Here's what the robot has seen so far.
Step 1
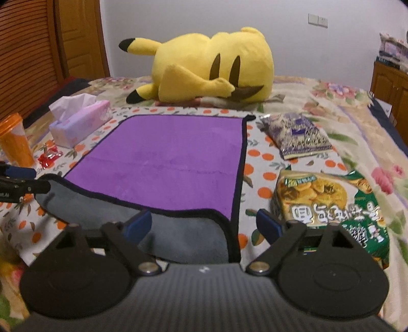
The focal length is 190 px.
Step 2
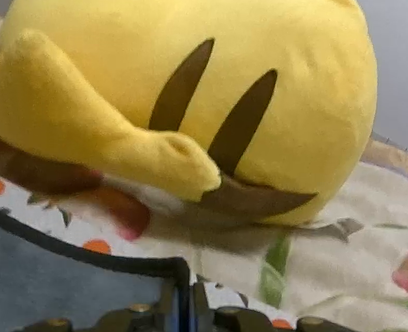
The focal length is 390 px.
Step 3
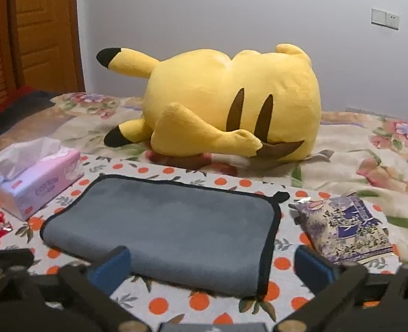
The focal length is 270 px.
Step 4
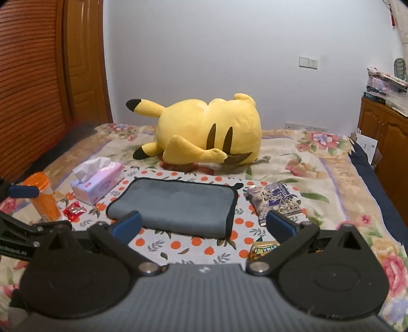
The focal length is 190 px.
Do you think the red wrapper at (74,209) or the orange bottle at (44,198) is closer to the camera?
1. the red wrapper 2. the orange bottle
2

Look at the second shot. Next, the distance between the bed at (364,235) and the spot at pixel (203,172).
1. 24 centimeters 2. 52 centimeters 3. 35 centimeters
1

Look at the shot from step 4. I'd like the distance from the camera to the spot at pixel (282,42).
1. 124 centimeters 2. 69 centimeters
1

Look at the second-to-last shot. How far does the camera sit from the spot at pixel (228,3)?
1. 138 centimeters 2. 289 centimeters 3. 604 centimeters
1

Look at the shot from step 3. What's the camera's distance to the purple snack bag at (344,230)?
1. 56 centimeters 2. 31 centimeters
2

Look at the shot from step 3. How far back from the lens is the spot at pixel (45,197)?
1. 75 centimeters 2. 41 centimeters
2

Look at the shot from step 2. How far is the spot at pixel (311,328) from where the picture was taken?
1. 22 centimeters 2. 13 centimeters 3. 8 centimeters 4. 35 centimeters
3

